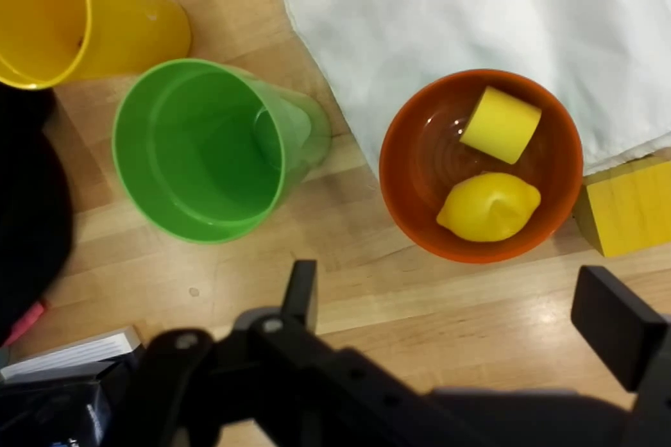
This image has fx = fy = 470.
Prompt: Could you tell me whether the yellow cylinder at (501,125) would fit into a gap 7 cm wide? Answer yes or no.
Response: Yes

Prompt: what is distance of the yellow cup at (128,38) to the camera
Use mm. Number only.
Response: 279

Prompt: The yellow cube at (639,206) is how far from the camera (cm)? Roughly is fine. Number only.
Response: 29

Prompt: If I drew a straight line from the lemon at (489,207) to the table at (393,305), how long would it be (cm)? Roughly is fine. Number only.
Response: 14

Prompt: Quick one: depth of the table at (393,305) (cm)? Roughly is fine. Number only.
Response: 39

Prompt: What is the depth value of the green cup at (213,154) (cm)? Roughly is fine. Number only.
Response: 31

